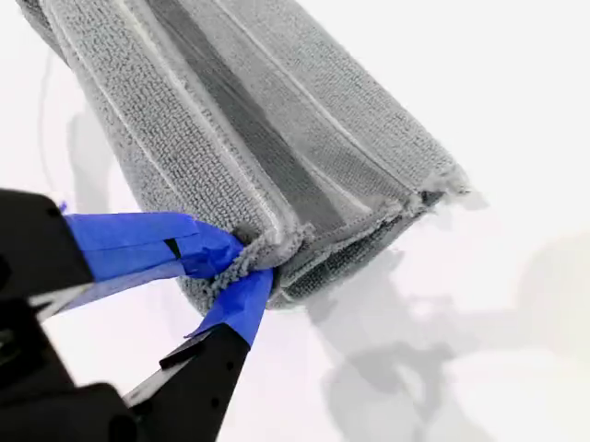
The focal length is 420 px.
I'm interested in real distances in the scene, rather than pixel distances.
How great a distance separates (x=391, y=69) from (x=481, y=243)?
76 mm

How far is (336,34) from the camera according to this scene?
175mm

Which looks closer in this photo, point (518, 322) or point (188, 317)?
point (518, 322)

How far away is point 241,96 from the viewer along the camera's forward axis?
18.2 cm

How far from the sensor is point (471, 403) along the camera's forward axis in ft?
0.568

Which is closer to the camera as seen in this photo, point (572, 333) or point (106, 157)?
point (572, 333)

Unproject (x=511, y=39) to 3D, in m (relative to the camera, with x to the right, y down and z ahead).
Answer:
(0.073, -0.062, 0.144)

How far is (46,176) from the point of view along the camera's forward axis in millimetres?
288

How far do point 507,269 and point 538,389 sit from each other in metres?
0.049

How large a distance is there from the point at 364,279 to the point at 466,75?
0.298 feet

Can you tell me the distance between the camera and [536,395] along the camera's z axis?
0.529 feet

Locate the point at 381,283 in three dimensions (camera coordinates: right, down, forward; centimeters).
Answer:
(3.6, 2.7, 18.1)

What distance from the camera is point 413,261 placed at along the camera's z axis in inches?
6.82

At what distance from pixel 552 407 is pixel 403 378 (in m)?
0.057

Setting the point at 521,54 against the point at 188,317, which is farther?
the point at 188,317

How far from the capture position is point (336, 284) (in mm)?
190

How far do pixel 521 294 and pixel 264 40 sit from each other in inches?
5.79

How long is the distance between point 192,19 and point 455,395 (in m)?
0.198

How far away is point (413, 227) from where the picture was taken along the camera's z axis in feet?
0.561

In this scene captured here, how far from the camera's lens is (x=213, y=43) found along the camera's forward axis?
18.4cm

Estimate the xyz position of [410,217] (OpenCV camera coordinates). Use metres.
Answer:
(0.045, -0.001, 0.166)
